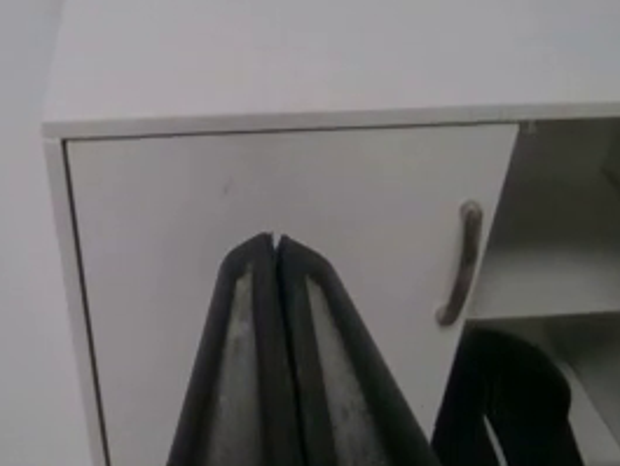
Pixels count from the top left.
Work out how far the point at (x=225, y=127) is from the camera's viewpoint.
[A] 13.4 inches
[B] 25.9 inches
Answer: [A]
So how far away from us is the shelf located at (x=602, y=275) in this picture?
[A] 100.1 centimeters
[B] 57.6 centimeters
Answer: [B]
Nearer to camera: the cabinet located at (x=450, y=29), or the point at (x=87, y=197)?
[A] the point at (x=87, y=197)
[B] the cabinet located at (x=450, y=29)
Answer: [A]
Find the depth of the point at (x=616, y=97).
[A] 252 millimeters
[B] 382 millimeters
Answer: [B]
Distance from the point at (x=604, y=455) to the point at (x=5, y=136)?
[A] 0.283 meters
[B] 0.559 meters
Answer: [B]
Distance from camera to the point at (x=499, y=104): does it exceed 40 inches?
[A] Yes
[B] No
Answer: [B]
